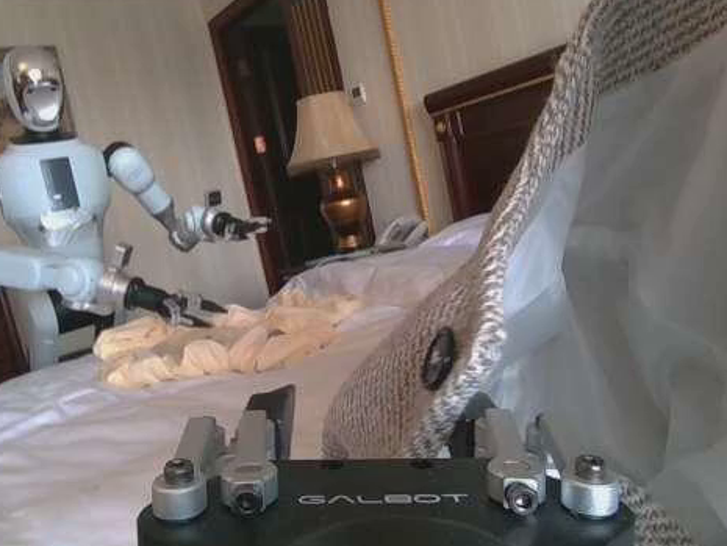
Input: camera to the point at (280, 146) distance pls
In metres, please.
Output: 3.95 m.
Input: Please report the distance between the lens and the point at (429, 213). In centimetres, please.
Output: 277 cm.
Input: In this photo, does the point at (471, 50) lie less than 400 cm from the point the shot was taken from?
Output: Yes.
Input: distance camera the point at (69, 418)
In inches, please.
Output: 38 in.
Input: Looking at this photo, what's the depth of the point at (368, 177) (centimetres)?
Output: 303 cm.
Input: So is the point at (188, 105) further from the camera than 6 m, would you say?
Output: No.
